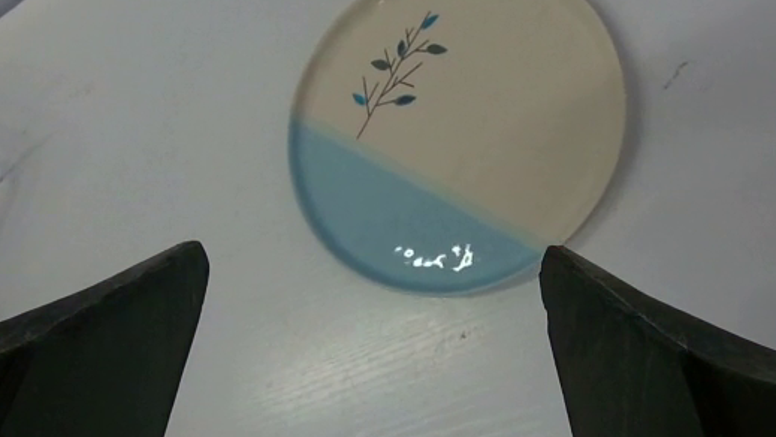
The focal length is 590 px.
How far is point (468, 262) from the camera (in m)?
0.326
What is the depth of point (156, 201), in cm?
43.9
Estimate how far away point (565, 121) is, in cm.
32.1
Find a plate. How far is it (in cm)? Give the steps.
Location: (458, 123)
Edge pixels: (290, 126), (624, 126)
Apparent size = 624 − 290 = 334 px
Real size ≈ 20.7 cm
Depth = focal length × real size ÷ apparent size = 590 × 20.7 ÷ 334 = 36.6 cm
